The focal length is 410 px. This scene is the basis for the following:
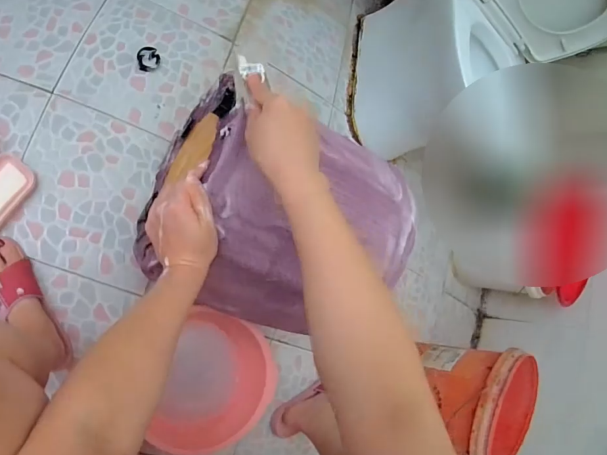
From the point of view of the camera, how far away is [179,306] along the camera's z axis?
0.382 metres

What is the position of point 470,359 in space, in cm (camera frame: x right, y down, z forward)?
(44.6, 31.4, 94.2)

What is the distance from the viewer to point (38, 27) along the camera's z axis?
1.878ft

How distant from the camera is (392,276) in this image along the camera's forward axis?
0.594m

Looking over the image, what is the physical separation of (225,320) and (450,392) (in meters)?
0.613

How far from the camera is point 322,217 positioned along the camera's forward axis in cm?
33.5

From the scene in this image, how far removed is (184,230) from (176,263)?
38mm

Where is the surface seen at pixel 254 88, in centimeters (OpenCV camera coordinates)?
(-4.8, -15.7, 43.4)

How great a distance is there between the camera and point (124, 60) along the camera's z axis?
67.8 cm

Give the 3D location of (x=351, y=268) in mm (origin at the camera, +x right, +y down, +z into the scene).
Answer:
(38, 30, 314)

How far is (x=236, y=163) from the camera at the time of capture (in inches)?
17.84

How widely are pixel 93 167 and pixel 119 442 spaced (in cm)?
53.3

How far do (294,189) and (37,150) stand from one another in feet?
1.634

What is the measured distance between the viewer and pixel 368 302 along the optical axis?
1.000ft

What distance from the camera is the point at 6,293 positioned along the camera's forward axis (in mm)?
480

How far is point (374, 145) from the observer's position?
1070 millimetres
